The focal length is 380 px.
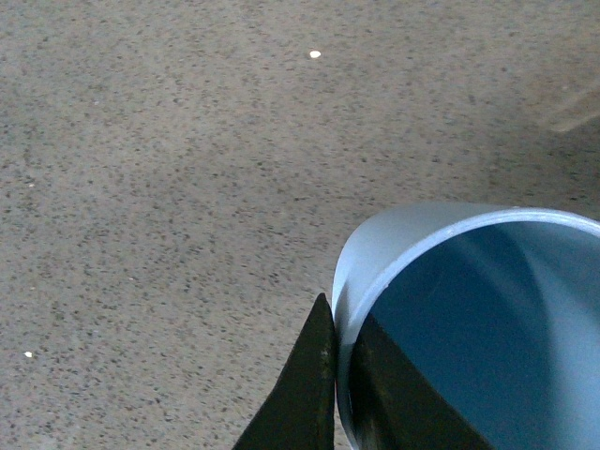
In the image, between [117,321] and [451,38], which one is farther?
[451,38]

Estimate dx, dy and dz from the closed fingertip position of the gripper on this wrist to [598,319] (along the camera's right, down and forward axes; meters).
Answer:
(0.077, 0.004, 0.005)

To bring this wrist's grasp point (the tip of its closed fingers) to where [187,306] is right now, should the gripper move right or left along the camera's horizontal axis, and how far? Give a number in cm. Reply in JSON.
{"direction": "left", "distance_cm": 7.6}

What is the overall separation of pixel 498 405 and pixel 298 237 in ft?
0.45

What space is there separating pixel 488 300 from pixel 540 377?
0.03 metres

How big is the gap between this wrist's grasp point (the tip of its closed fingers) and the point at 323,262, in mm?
127

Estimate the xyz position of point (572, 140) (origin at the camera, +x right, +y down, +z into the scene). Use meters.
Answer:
(0.175, -0.058, 0.238)

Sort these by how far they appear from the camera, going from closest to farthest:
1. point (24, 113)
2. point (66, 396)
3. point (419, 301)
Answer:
point (419, 301) → point (66, 396) → point (24, 113)

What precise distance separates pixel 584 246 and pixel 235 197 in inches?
7.16

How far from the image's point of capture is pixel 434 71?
24.3cm

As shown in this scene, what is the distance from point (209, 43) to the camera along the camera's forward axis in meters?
0.25

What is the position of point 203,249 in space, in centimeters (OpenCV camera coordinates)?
(-5.9, 1.1, 23.0)

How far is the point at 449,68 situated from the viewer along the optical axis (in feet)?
0.80

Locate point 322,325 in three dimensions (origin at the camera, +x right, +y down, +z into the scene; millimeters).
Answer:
(5, 21, 85)

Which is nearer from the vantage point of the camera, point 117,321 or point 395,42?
point 117,321

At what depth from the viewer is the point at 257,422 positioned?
60 millimetres

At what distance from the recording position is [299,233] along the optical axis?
0.759 ft

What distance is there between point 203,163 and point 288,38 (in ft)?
0.33

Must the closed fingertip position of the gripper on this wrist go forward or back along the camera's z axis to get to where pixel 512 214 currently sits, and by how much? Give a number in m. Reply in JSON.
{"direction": "back", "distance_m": 0.028}

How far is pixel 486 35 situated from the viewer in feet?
0.81

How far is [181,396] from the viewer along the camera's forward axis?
0.722 feet

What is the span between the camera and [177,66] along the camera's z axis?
0.805 ft

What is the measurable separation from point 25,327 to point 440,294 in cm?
23.9

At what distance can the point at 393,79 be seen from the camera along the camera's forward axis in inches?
9.56

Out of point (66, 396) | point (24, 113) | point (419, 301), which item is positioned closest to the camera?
point (419, 301)

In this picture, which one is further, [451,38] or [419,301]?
[451,38]

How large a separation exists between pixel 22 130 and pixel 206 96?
0.402ft
